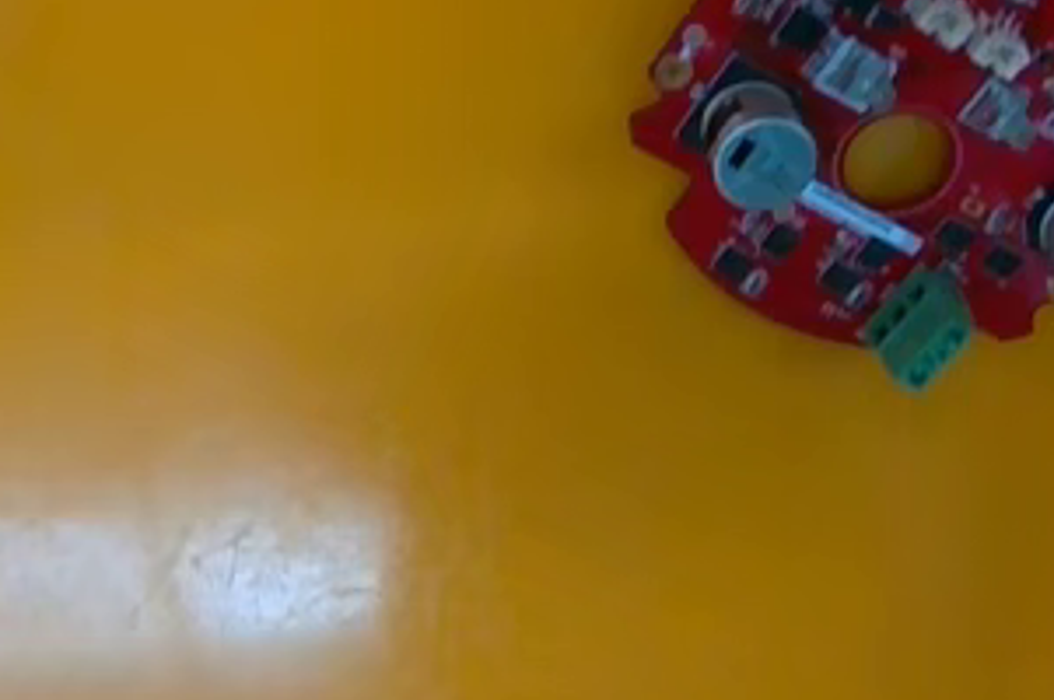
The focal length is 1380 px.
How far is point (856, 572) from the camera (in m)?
0.271
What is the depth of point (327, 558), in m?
0.262
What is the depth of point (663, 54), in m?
0.223
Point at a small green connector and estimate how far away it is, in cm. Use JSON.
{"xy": [922, 327], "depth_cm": 24.2}
